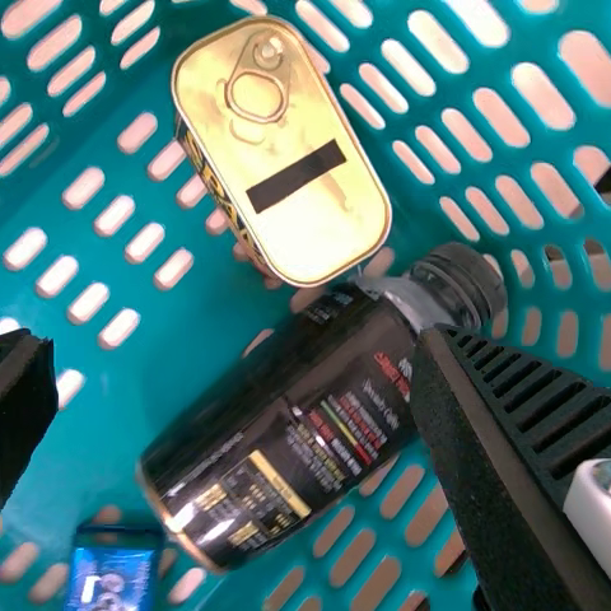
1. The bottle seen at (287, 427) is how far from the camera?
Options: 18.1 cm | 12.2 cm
18.1 cm
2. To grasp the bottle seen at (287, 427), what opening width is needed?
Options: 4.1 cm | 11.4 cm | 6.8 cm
6.8 cm
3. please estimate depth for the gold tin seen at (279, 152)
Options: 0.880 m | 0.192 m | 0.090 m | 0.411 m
0.192 m
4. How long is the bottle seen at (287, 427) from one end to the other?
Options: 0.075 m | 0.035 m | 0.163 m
0.163 m
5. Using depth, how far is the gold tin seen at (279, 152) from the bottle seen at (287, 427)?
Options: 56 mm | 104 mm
104 mm
